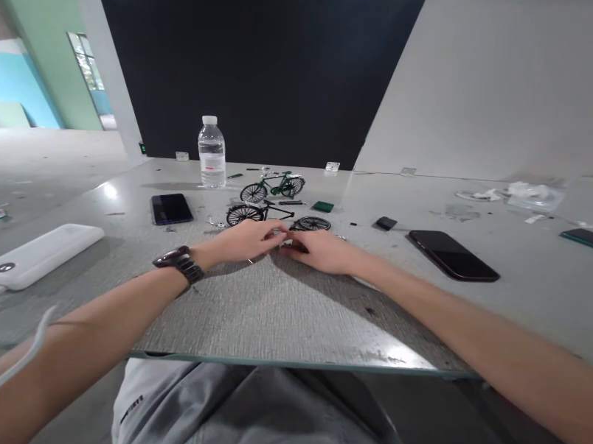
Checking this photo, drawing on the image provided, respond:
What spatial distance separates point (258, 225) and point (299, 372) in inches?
11.08

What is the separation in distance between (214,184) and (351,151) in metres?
0.531

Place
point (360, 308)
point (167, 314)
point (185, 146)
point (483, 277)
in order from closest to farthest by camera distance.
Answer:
point (167, 314) → point (360, 308) → point (483, 277) → point (185, 146)

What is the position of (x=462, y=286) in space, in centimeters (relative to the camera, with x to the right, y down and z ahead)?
(24.4, 12.9, 38.8)

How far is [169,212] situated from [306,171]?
0.565m

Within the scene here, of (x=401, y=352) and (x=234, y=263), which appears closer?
(x=401, y=352)

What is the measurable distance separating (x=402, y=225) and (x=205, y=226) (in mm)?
422

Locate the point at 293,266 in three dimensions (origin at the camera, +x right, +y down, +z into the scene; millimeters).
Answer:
(-6, 92, 359)

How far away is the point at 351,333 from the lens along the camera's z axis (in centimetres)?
27.3

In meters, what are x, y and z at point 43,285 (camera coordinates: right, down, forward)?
(-0.331, 0.110, 0.248)

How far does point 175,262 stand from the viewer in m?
0.255

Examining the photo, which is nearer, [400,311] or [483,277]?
[400,311]

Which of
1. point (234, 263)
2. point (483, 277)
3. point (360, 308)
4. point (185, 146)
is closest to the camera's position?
point (360, 308)

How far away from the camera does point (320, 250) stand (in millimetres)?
331

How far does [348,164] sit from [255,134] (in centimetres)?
37.1

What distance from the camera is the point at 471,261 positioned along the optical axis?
0.438 meters

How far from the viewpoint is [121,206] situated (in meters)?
0.465

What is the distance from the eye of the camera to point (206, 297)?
278 millimetres

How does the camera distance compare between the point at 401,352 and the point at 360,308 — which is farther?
the point at 360,308

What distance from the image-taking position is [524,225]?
0.648 m

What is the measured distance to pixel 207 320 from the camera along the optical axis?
0.821ft

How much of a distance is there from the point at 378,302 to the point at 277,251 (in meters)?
0.171

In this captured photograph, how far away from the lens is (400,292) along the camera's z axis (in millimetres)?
289
